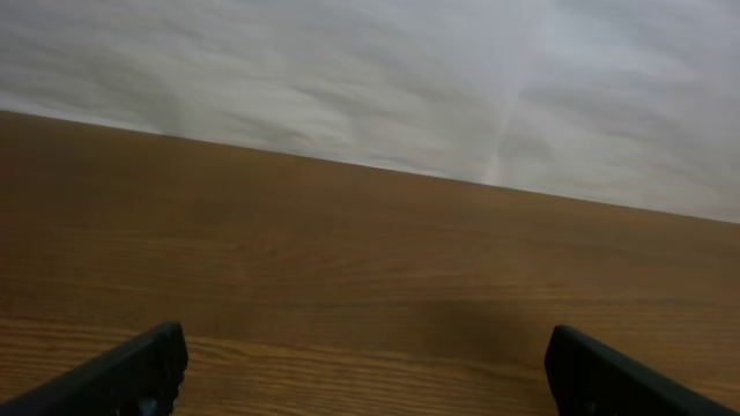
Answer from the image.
<question>Guess how far the point at x=681, y=280 is from the lens.</question>
<answer>about 0.499 m</answer>
<question>I wonder if the point at x=143, y=116 is further away from the camera than the point at x=557, y=283.</question>
<answer>yes</answer>
<question>From where this photo was taken, how far away is the point at x=423, y=177?</question>
<answer>about 0.647 m</answer>
<question>How far into the scene is the point at x=519, y=66, counting from the camera?</question>
<answer>about 0.572 m</answer>
